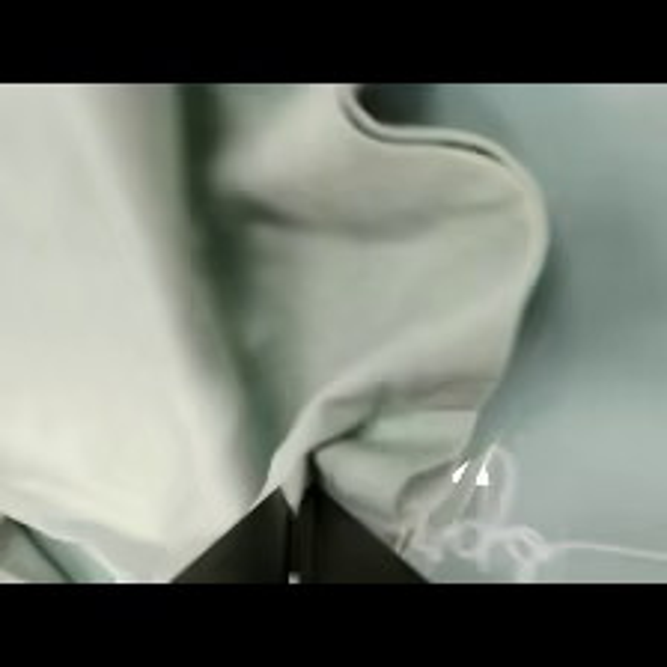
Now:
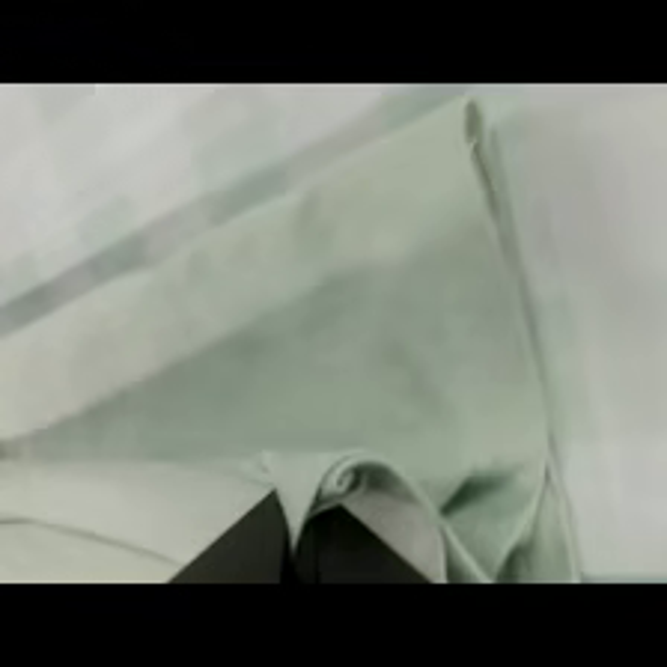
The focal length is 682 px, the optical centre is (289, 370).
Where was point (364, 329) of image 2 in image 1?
out of view
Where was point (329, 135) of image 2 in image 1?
out of view
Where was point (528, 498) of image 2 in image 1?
out of view
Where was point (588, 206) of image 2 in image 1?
out of view
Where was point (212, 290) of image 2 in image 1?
out of view
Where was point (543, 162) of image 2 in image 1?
out of view
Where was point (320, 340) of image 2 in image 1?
out of view
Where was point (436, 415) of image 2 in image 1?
out of view
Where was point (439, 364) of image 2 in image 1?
out of view
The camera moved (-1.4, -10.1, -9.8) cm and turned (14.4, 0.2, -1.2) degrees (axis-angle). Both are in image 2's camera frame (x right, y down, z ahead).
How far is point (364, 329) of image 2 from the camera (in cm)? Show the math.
Same point in image 1: out of view, so can't triangulate
Depth: about 22.5 cm
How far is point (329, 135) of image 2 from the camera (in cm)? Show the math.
Same point in image 1: out of view, so can't triangulate
Depth: about 22.3 cm
